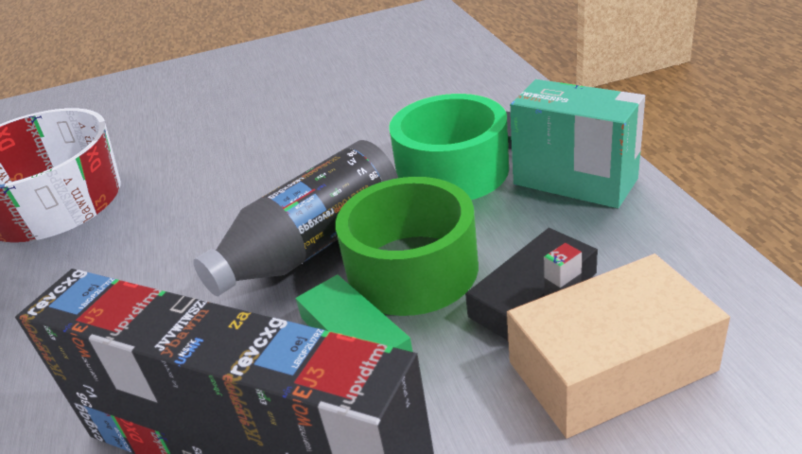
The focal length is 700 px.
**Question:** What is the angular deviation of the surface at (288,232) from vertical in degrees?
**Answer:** about 30 deg

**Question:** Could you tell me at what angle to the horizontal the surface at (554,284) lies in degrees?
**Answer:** about 90 deg

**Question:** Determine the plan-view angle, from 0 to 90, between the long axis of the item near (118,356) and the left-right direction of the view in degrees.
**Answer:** about 24 deg

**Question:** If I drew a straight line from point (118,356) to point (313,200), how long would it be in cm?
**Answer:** about 19.5 cm

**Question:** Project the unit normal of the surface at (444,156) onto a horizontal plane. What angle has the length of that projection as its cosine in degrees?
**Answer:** about 1 deg

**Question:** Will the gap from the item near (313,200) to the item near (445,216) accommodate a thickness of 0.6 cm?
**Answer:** yes

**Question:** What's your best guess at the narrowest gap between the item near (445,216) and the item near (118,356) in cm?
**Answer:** about 10.6 cm

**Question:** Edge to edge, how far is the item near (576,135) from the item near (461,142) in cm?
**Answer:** about 0.9 cm

